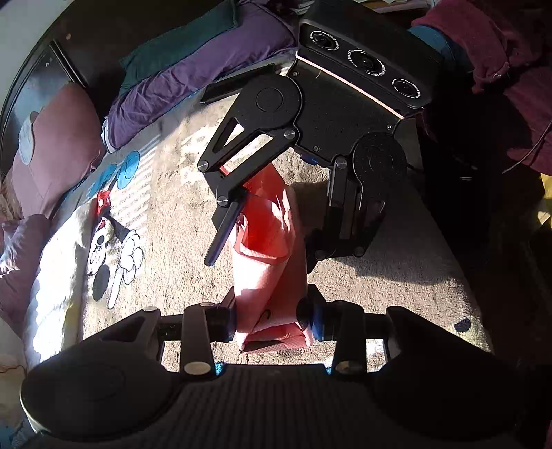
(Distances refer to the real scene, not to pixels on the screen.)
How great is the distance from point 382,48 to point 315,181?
0.184 meters

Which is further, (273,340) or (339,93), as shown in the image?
(339,93)

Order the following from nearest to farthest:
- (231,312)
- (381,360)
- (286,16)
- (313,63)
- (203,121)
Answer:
(231,312) → (313,63) → (381,360) → (203,121) → (286,16)

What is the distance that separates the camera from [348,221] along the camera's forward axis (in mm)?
163

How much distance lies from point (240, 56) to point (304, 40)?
0.489 m

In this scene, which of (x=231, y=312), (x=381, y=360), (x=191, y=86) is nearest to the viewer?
(x=231, y=312)

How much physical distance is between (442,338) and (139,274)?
35.6cm

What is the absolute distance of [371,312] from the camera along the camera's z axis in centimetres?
19.5

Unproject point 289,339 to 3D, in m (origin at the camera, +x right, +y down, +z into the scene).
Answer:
(0.008, 0.058, 0.128)

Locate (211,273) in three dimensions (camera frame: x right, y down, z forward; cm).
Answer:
(-6.7, 4.7, 27.2)

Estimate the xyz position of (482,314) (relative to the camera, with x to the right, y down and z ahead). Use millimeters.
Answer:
(193, 78, 170)

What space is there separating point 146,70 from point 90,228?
50.3 cm

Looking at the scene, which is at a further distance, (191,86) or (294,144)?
(191,86)

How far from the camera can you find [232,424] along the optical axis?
0.038 m

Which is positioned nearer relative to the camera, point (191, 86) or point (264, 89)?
point (264, 89)

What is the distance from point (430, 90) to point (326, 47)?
6.1 centimetres

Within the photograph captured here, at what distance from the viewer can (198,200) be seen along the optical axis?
338 mm

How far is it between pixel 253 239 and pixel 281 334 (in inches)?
2.32

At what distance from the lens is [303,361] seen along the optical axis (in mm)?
194

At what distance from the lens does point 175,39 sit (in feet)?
1.951

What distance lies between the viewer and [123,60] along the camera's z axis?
2.159ft

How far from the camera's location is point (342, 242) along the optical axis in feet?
0.543

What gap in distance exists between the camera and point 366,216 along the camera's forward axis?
0.530 feet
